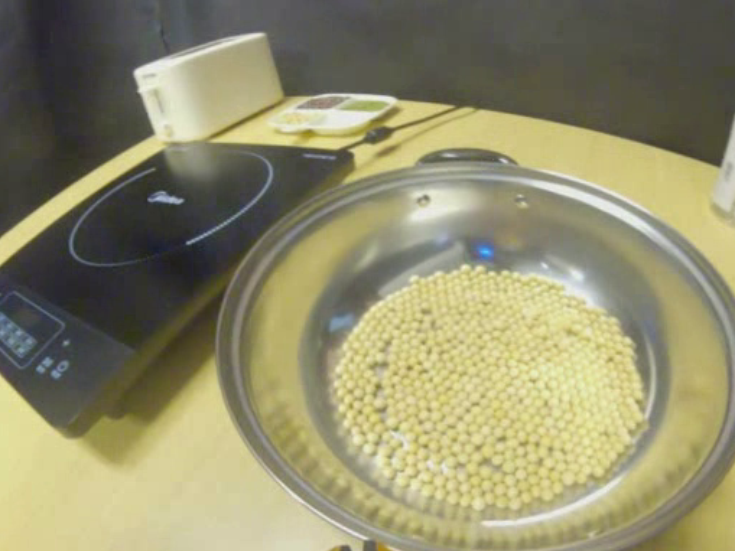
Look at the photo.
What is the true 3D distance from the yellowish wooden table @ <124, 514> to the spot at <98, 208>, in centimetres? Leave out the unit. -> 29.4
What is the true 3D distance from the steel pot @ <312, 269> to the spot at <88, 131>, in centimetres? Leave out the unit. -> 77.5
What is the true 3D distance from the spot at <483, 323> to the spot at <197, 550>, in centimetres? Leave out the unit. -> 21.8
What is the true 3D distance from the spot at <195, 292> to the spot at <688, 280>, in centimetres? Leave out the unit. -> 28.7
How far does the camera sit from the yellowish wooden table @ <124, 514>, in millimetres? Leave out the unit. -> 185
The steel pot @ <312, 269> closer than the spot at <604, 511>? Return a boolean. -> False
